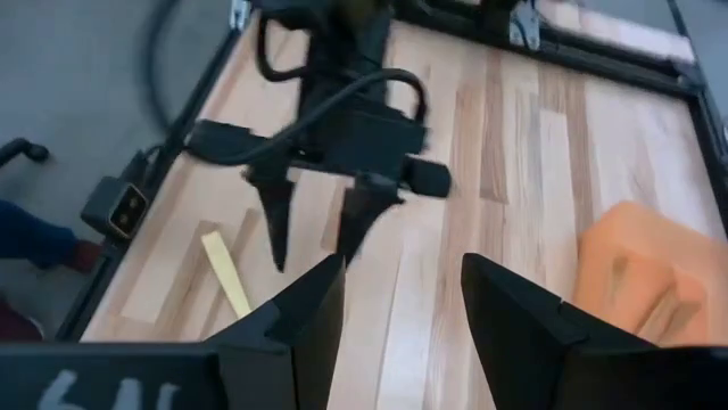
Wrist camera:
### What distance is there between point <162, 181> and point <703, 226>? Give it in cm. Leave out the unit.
70.9

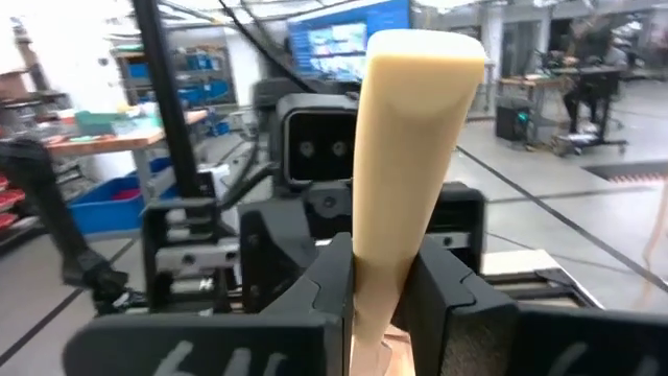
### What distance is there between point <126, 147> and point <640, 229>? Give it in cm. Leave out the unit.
361.6

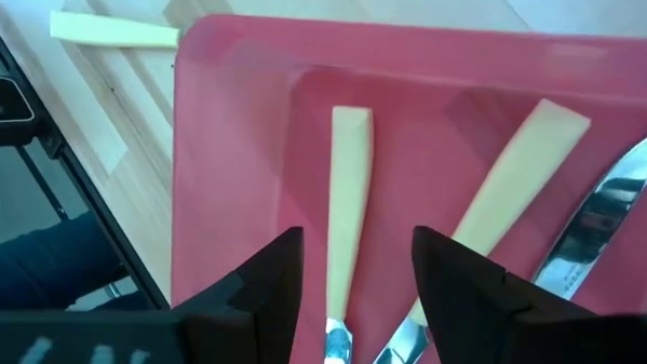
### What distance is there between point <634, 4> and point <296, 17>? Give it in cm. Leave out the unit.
13.4

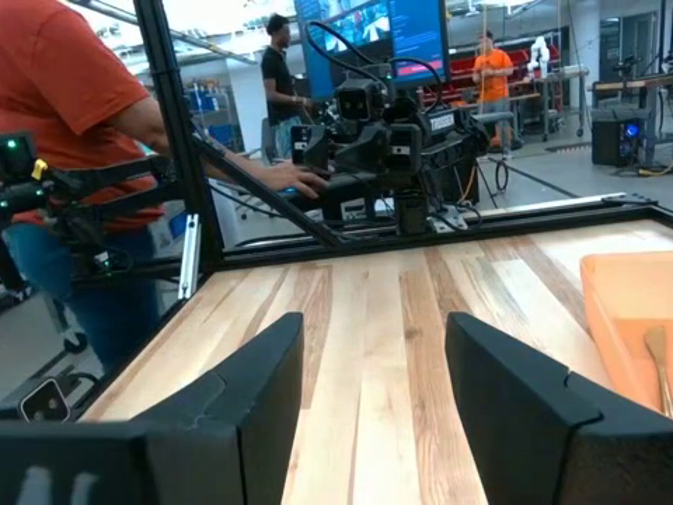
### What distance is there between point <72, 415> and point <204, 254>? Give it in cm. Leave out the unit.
41.3

